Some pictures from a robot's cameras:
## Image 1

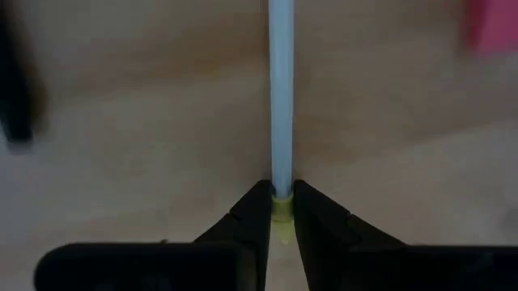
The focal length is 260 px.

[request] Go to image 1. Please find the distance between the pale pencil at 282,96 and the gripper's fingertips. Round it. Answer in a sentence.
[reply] It's 4 cm.
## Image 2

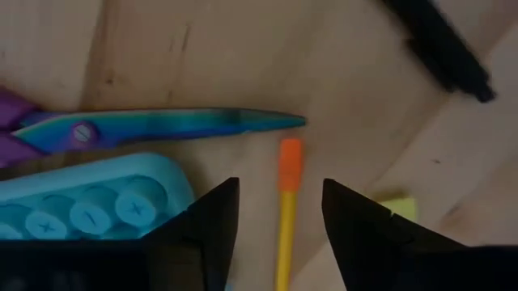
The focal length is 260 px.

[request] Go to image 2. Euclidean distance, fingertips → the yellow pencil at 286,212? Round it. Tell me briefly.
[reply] 3 cm from the fingertips.
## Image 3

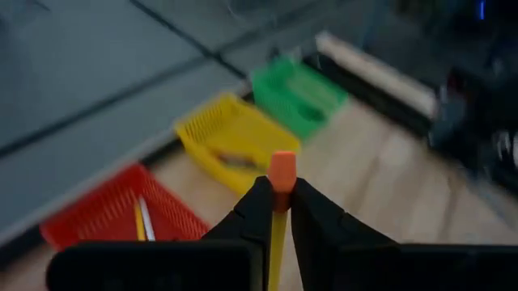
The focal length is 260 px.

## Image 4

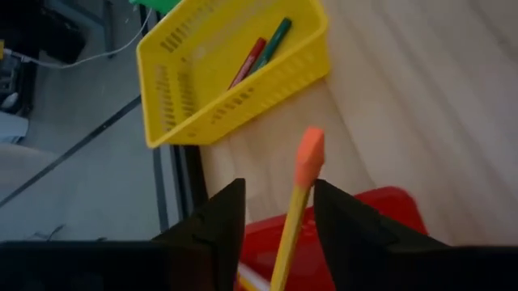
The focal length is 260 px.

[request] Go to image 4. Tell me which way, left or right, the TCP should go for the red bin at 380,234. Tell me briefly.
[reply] right
